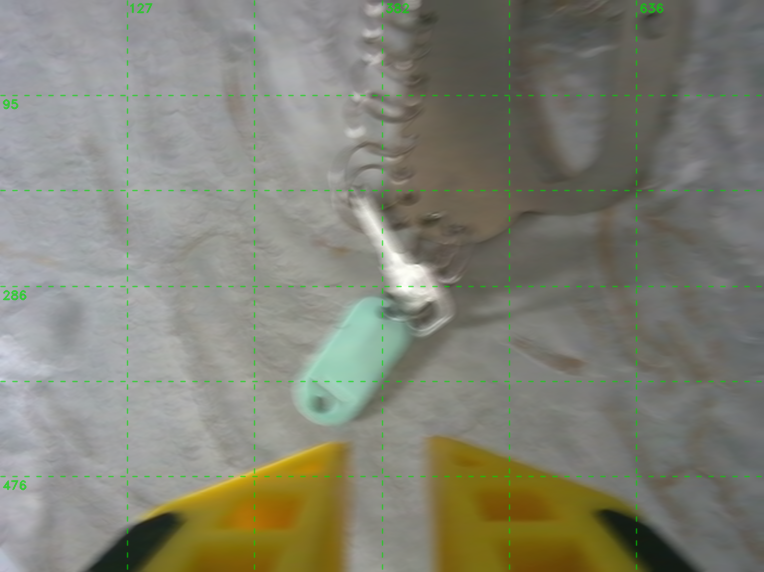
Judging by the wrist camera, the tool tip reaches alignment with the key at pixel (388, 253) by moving up.
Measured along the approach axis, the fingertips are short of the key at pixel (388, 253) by 7.2 cm.
